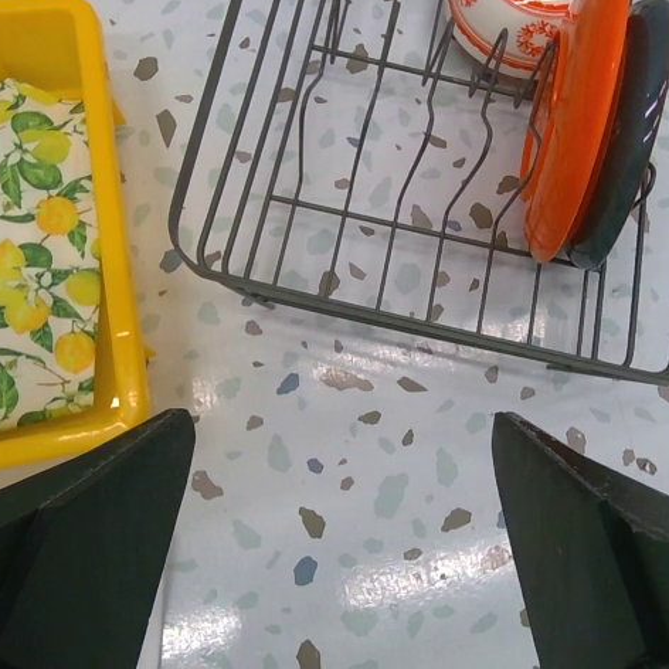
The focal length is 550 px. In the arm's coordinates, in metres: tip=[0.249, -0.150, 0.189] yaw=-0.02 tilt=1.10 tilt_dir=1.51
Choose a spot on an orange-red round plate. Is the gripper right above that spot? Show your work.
Orange-red round plate: at (594, 27)
Going straight down, the gripper lands at: (327, 453)
Gap right in the picture: about 0.105 m
Gap up in the picture: about 0.168 m
Picture right, in the arm's axes = (cos(yaw), sin(yaw)) = (cos(-0.02), sin(-0.02)) = (1.000, -0.020)
Picture up, in the arm's axes = (-sin(yaw), cos(yaw)) = (0.020, 1.000)
Move = gap right * picture right + gap up * picture up = 0.105 * (1.000, -0.020) + 0.168 * (0.020, 1.000) = (0.108, 0.166) m
Goal = tip + move = (0.249, -0.150) + (0.108, 0.166) = (0.357, 0.016) m
Length of the move = sqrt(0.108^2 + 0.166^2) = 0.198 m
Lined up (within 0.02 m)? 0.198 >= 0.02, so no
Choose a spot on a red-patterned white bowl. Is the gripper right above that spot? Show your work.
Red-patterned white bowl: at (530, 13)
Going straight down, the gripper lands at: (327, 453)
Gap right in the picture: about 0.113 m
Gap up in the picture: about 0.252 m
Picture right, in the arm's axes = (cos(yaw), sin(yaw)) = (cos(-0.02), sin(-0.02)) = (1.000, -0.020)
Picture up, in the arm's axes = (-sin(yaw), cos(yaw)) = (0.020, 1.000)
Move = gap right * picture right + gap up * picture up = 0.113 * (1.000, -0.020) + 0.252 * (0.020, 1.000) = (0.118, 0.250) m
Goal = tip + move = (0.249, -0.150) + (0.118, 0.250) = (0.367, 0.100) m
Length of the move = sqrt(0.118^2 + 0.250^2) = 0.276 m
Lined up (within 0.02 m)? 0.276 >= 0.02, so no
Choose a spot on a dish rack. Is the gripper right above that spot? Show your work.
Dish rack: at (355, 145)
Going straight down, the gripper lands at: (327, 453)
Gap right in the picture: about 0.013 m
Gap up in the picture: about 0.197 m
Picture right, in the arm's axes = (cos(yaw), sin(yaw)) = (cos(-0.02), sin(-0.02)) = (1.000, -0.020)
Picture up, in the arm's axes = (-sin(yaw), cos(yaw)) = (0.020, 1.000)
Move = gap right * picture right + gap up * picture up = 0.013 * (1.000, -0.020) + 0.197 * (0.020, 1.000) = (0.017, 0.197) m
Goal = tip + move = (0.249, -0.150) + (0.017, 0.197) = (0.266, 0.047) m
Length of the move = sqrt(0.017^2 + 0.197^2) = 0.198 m
Lined up (within 0.02 m)? 0.198 >= 0.02, so no
